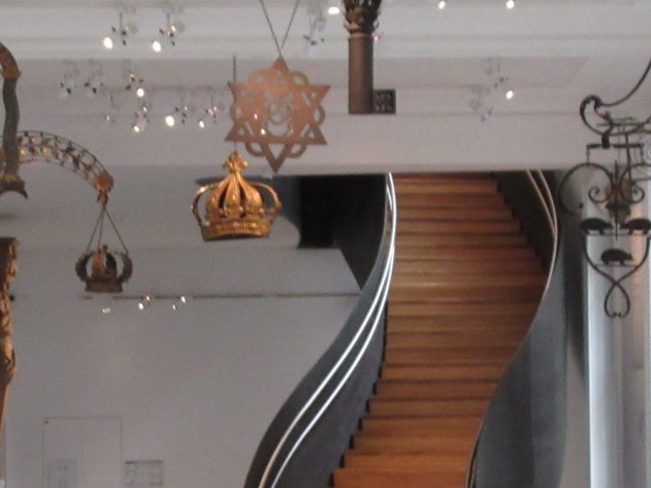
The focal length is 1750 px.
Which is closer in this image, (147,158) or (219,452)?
(147,158)

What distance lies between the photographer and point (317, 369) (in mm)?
14306

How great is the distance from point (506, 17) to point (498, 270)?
613 centimetres

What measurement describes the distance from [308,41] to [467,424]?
491cm

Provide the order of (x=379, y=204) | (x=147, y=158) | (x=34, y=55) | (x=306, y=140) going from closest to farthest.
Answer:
1. (x=306, y=140)
2. (x=34, y=55)
3. (x=147, y=158)
4. (x=379, y=204)

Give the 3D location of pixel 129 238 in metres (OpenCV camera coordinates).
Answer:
(-2.16, -0.06, 19.31)

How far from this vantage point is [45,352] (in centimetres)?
1967

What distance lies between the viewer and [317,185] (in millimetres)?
19318

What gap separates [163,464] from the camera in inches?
768

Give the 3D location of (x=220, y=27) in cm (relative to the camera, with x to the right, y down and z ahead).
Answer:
(-68, -139, 1136)

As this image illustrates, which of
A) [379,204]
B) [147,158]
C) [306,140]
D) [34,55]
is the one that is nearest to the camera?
[306,140]

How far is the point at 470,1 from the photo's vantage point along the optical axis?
11142mm

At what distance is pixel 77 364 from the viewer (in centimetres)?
1962

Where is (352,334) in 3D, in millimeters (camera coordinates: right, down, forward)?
(229, 777, 14981)

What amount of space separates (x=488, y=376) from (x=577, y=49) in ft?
15.9

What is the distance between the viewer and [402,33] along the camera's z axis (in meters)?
11.3

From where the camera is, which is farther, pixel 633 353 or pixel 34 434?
pixel 34 434

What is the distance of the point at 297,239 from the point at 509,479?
23.1ft

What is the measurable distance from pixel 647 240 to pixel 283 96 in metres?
4.94

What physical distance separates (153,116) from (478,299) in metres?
4.65

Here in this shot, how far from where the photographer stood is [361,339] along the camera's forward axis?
596 inches

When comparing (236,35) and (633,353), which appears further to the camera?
(633,353)

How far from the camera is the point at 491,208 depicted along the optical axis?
18.2 meters
